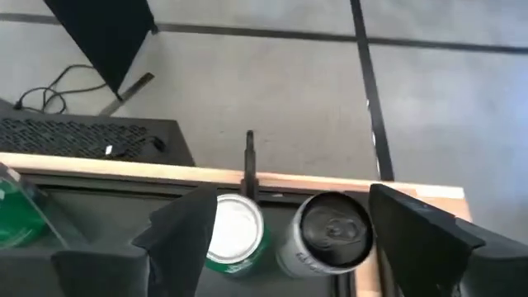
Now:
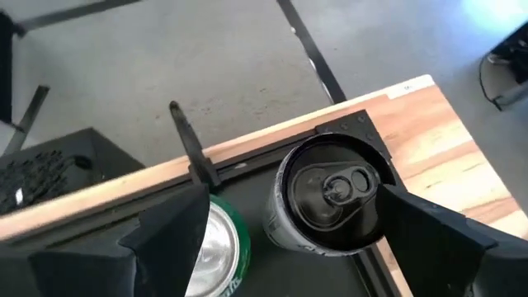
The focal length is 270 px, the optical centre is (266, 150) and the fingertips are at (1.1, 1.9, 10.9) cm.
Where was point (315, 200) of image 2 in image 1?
[318, 230]
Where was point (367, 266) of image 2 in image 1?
out of view
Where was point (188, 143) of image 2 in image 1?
[249, 163]
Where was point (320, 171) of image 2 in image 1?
[328, 214]
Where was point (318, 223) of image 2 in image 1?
[317, 244]
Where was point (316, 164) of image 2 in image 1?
[328, 209]
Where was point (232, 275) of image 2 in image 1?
[247, 257]
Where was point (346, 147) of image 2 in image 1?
[351, 207]
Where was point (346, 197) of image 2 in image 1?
[337, 235]
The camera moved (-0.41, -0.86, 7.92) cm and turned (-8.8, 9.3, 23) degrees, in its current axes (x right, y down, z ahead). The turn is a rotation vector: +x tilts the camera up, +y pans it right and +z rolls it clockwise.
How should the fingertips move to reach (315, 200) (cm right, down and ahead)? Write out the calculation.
Match in image 1: (318, 230)
Lens distortion: small
Without the rotation = (318, 230) rotated by (8.8, -9.3, -23) degrees = (291, 170)
Shift in y = 170 − 200 = -30 px
Pixels from centre = 170 − 150 = 20 px
Depth = (focal length × move down − pixels from centre × move ahead) ÷ shift = (270 × (-0.86) − 20 × 7.92) ÷ (-30) = (-232.2 − 158.4) ÷ (-30) = -390.6 ÷ (-30) = 13.0 cm
Right of the camera = (x − centre x) × depth ÷ focal length = (315 − 266) × 13.0 ÷ 270 = 2.4 cm
Down from the camera = (y − centre y) × depth ÷ focal length = (200 − 150) × 13.0 ÷ 270 = 2.4 cm
From the fingertips = (right, down, depth) − fingertips = (2.4, 2.4, 13.0) − (1.1, 1.9, 10.9) = (1.3, 0.5, 2.1) cm
Would the fingertips close on that exact spot? no
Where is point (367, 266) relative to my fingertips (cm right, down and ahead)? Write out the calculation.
Match in image 1: out of view, so can't triangulate
Depth ≈ 24.8 cm
Right of the camera = (x − centre x) × depth ÷ focal length = (367 − 266) × 24.8 ÷ 270 = 9.3 cm
Down from the camera = (y − centre y) × depth ÷ focal length = (266 − 150) × 24.8 ÷ 270 = 10.7 cm
From the fingertips = (right, down, depth) − fingertips = (9.3, 10.7, 24.8) − (1.1, 1.9, 10.9) = (8.2, 8.8, 13.9) cm
Would the fingertips close on that exact spot? no
